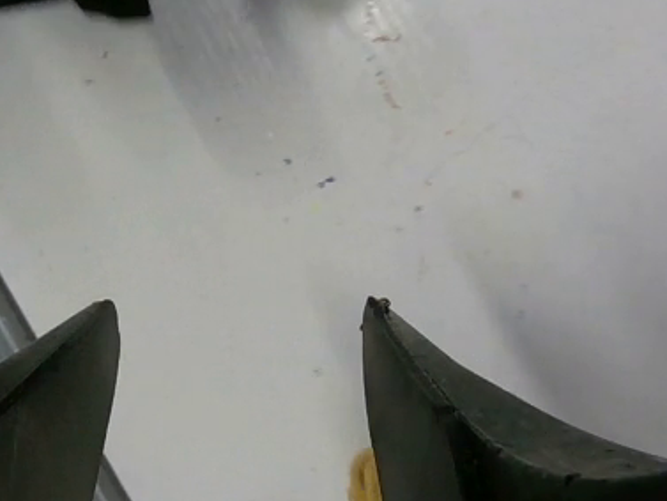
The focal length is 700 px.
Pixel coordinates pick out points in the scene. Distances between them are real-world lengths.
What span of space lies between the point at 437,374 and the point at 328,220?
0.148 meters

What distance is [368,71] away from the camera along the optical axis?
22.4cm

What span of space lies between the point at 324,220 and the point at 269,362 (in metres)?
0.066

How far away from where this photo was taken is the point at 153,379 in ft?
1.007

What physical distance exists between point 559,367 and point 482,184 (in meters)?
0.064

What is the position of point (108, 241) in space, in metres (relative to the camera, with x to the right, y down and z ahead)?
(-0.097, -0.004, 0.292)

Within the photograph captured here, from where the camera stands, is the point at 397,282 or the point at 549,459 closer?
the point at 549,459

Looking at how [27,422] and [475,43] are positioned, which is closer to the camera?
[27,422]

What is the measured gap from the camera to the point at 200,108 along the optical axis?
9.97 inches

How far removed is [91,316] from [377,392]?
55 mm

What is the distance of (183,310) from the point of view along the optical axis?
28.7 centimetres

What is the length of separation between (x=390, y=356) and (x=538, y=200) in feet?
0.395

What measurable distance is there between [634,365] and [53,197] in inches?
9.24

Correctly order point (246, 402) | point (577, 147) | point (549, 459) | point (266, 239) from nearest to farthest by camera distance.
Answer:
point (549, 459)
point (577, 147)
point (266, 239)
point (246, 402)

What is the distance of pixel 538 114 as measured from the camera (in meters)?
0.209

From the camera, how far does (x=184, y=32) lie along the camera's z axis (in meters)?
0.246

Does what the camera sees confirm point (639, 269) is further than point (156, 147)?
No

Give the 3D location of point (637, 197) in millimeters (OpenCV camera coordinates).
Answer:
(86, -15, 206)

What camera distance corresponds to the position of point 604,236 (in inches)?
8.38

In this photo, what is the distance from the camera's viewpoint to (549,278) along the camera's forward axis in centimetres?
22.3

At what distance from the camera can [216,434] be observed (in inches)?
11.86

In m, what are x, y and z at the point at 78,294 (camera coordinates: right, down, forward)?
(-0.117, 0.020, 0.309)

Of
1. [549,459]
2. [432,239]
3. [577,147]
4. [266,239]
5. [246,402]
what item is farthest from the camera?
[246,402]
